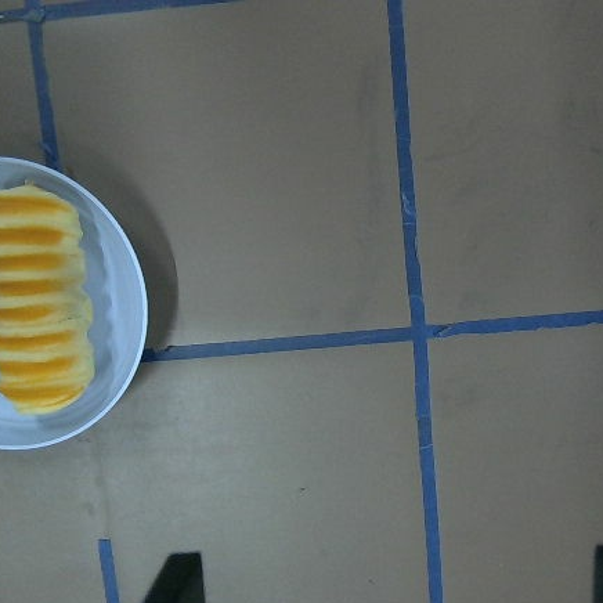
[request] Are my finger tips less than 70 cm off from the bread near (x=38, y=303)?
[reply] Yes.
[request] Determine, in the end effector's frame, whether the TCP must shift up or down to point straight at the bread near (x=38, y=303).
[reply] Up.
